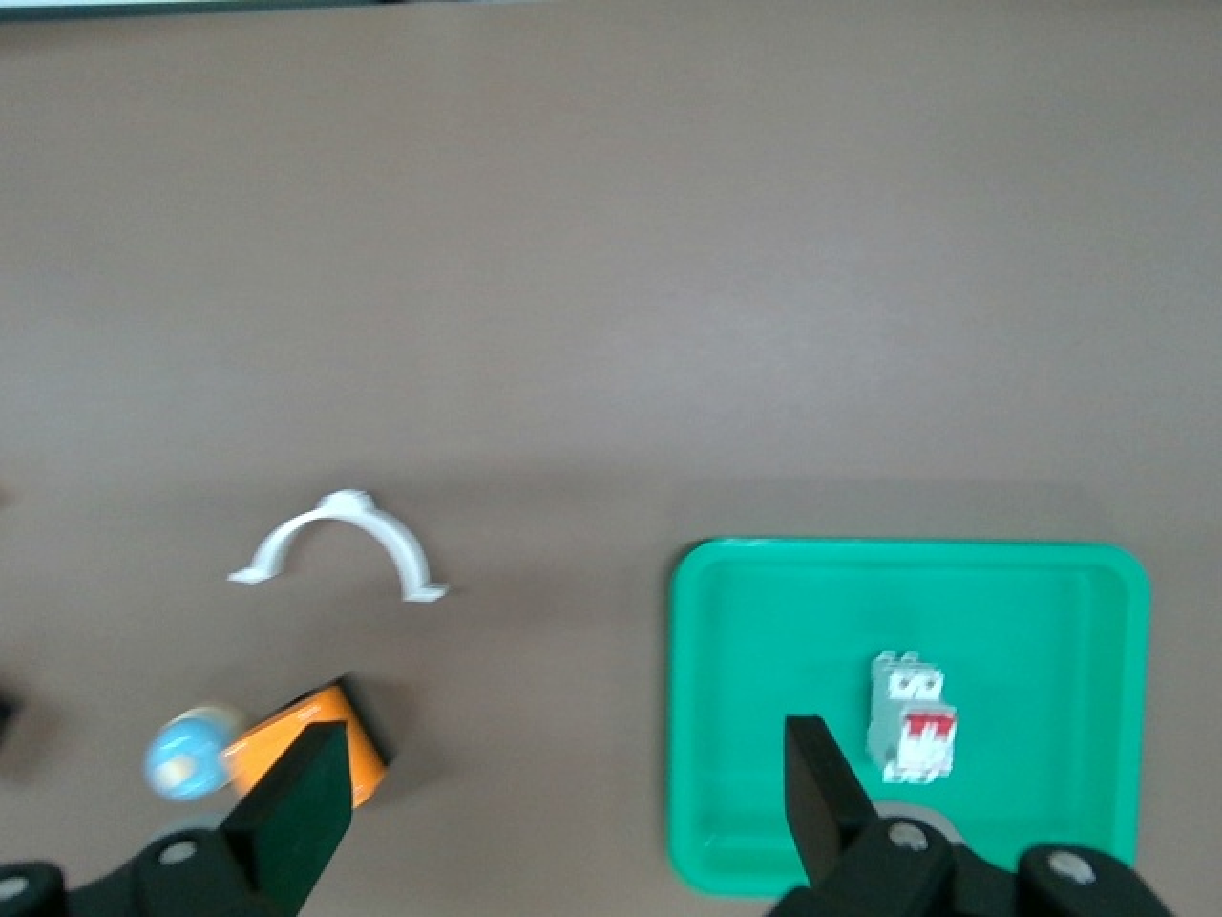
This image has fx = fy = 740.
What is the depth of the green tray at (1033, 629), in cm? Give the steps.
True size ≈ 33.4 cm
Edges: (671, 715), (1141, 723)
Size in the image = sqrt((1141 - 671)^2 + (723 - 715)^2) = 470 px
Distance from the camera = focal length * true size / size in the image = 740 * 33.4 / 470 = 52.6 cm
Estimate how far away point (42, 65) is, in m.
0.540
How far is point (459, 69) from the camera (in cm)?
52.9
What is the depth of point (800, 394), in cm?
53.8
